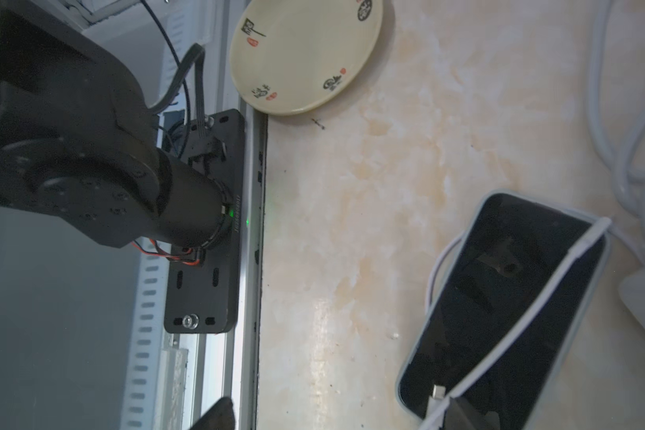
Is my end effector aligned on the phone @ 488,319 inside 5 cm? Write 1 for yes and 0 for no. 0
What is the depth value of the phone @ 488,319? 16.7 cm
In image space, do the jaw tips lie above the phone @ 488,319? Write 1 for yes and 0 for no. 0
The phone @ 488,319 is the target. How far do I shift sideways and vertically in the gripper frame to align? right: 9.1 cm and down: 2.4 cm
